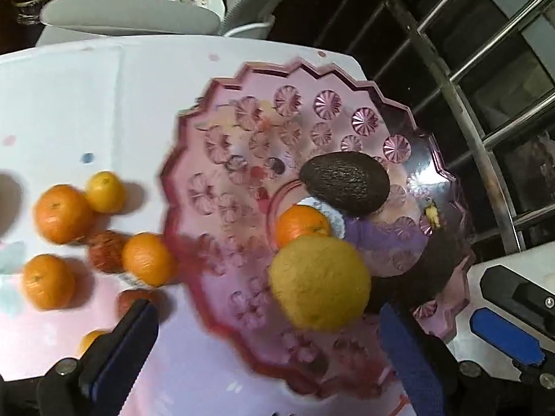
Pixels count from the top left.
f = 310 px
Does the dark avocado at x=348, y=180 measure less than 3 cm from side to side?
No.

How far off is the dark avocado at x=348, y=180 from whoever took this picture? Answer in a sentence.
Looking through the camera, the dark avocado at x=348, y=180 is about 24.8 cm away.

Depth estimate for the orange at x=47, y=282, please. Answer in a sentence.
Relative to the camera, the orange at x=47, y=282 sits at a depth of 16.6 cm.

